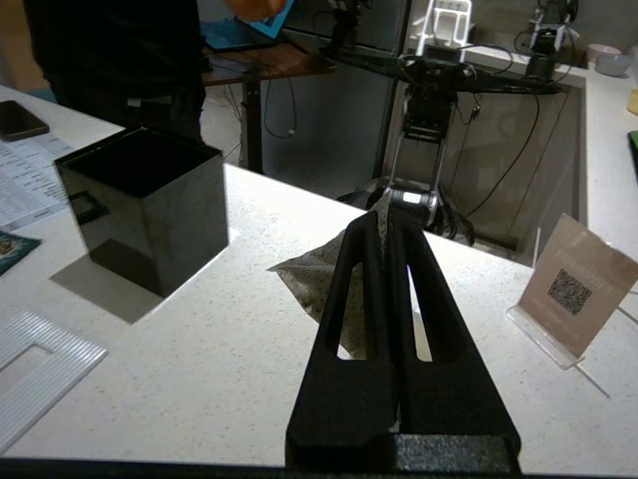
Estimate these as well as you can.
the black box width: 191 mm
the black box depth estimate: 578 mm
